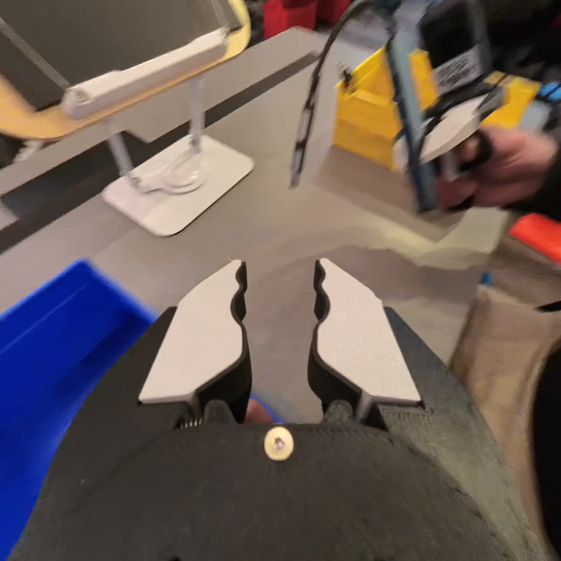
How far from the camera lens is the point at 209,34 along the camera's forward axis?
28.2 cm

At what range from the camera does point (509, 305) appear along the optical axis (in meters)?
0.360

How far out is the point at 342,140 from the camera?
1.526 feet

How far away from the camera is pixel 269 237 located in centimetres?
37.0

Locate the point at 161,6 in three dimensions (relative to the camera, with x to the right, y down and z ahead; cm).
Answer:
(-13.3, -30.6, 26.3)

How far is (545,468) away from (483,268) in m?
0.240

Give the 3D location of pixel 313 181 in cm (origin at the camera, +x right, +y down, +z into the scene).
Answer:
(6.0, -18.1, 43.1)

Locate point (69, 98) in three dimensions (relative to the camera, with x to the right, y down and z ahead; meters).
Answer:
(-0.194, -0.167, 0.216)

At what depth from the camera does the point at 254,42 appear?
91.94 inches

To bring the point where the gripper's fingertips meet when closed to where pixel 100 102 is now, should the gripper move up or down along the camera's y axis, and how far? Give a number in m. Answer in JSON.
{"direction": "up", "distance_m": 0.163}

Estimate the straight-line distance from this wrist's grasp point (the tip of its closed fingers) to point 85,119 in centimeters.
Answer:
26.3

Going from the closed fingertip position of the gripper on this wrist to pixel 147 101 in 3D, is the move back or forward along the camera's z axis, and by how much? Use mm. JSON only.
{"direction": "forward", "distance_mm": 393}

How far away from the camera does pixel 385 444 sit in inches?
1.93

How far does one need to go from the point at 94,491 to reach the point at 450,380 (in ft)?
0.279

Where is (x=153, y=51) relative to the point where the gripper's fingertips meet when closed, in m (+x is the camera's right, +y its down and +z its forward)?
(-0.141, -0.243, 0.117)

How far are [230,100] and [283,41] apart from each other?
36.6 centimetres

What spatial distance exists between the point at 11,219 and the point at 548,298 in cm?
188.4

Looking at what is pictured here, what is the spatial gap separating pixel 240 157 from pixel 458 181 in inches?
14.05

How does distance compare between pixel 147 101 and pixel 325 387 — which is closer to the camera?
pixel 325 387

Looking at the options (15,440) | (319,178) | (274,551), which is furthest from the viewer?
(319,178)

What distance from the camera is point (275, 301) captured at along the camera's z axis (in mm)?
320

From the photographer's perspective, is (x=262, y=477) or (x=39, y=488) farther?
(x=39, y=488)

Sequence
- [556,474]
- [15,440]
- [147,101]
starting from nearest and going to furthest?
[556,474] → [15,440] → [147,101]

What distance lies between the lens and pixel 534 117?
554 mm

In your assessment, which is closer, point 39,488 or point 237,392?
point 237,392

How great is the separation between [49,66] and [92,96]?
42 mm

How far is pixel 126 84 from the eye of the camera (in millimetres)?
235
